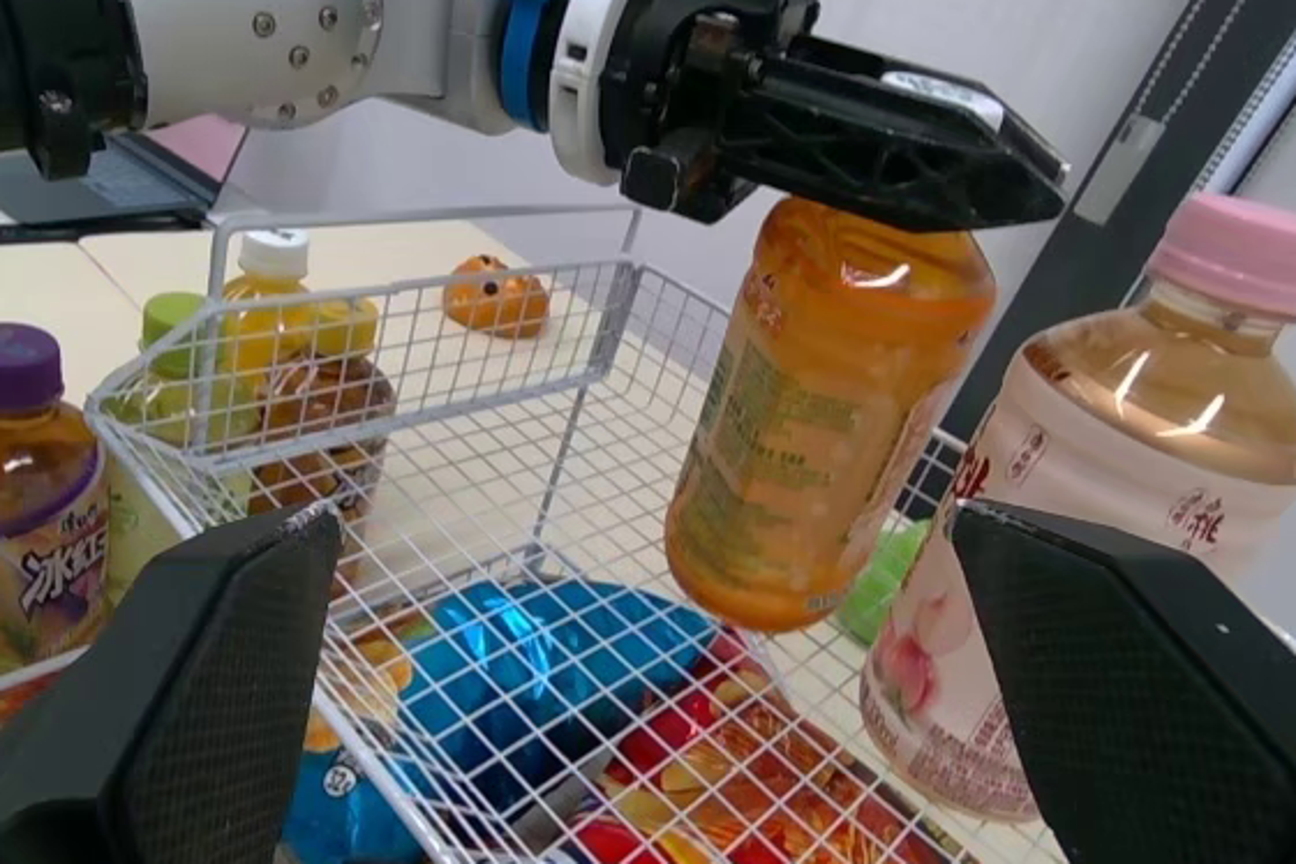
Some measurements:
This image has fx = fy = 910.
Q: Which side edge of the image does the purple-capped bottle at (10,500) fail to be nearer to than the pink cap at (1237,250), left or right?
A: right
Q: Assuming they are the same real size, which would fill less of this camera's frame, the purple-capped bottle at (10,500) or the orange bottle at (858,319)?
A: the purple-capped bottle
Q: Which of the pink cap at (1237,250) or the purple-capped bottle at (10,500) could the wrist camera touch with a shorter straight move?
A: the pink cap
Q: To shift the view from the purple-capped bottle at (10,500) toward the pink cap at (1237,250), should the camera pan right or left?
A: right
